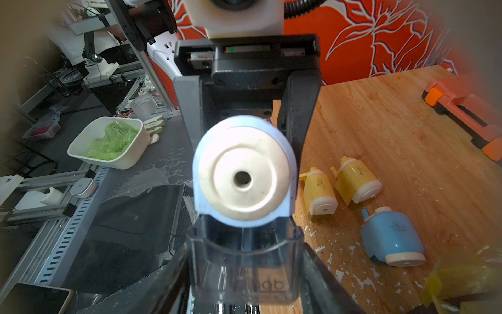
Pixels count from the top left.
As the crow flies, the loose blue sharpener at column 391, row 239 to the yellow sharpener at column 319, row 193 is 12 centimeters.
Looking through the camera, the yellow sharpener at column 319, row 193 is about 33 centimeters away.
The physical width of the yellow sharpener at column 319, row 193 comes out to 6 centimeters.
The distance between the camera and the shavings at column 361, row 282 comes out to 30 centimeters.
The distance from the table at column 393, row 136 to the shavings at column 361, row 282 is 37 centimeters.
